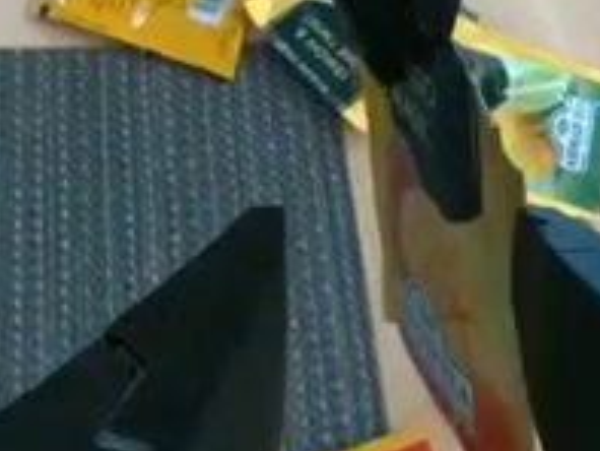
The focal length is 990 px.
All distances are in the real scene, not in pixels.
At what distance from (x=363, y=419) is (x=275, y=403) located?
0.233 m

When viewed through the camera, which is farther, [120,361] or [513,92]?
[513,92]

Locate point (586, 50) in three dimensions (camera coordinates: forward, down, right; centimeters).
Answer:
(38.9, -7.0, 11.5)

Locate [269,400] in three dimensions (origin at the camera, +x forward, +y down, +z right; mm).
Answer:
(92, 15, -3)

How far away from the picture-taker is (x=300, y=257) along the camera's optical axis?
338mm

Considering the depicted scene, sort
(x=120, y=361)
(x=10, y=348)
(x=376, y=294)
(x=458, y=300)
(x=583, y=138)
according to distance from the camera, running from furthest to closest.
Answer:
(x=583, y=138), (x=376, y=294), (x=10, y=348), (x=458, y=300), (x=120, y=361)

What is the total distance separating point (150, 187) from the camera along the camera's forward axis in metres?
0.337

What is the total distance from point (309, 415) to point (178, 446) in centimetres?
26.3

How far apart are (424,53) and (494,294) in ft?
0.114

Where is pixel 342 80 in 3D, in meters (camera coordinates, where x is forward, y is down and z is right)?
(0.358, -0.053, 0.016)

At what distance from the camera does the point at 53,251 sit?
1.064 ft

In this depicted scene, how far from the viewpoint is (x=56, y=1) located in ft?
1.160

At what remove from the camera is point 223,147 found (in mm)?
347

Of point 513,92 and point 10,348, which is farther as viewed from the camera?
point 513,92

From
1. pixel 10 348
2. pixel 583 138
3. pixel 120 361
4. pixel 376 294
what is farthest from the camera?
pixel 583 138

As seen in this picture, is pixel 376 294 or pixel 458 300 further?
pixel 376 294

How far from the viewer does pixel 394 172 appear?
0.159 m

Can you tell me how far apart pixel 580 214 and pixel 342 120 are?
0.305 ft

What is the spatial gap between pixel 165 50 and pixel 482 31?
0.123m

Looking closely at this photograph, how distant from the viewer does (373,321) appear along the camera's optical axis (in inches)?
13.16

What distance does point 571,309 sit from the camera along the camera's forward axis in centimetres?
9.0

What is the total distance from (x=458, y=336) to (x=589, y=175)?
0.778ft

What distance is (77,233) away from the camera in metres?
0.328
